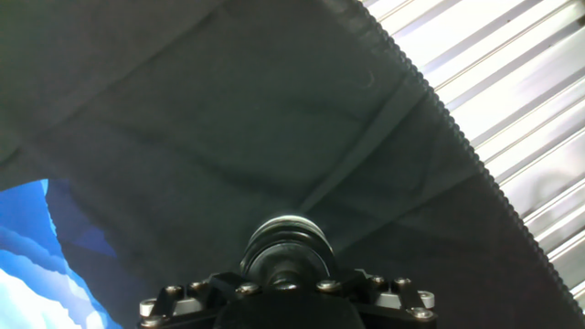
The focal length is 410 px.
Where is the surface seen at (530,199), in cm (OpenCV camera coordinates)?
(21.1, 3.5, 37.3)

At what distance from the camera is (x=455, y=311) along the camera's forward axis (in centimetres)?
36.8

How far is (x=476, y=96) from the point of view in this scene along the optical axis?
14.59 inches

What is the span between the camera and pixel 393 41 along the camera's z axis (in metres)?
0.37

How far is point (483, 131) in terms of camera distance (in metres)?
0.37

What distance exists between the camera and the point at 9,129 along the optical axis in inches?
14.12

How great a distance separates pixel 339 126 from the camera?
1.196 ft

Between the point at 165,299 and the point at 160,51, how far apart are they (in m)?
0.28

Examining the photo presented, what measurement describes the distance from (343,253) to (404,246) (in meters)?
0.06

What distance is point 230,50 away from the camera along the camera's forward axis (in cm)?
36.2

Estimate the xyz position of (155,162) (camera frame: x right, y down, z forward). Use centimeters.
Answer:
(-12.2, 0.1, 36.1)

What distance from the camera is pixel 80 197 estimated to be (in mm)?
360

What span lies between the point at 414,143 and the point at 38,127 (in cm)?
32.8

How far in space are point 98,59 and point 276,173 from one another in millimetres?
183

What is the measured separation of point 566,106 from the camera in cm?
37.4

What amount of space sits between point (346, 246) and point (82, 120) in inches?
10.05

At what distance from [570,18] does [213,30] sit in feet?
1.05

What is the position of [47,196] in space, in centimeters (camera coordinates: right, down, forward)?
(-21.5, 3.0, 36.0)
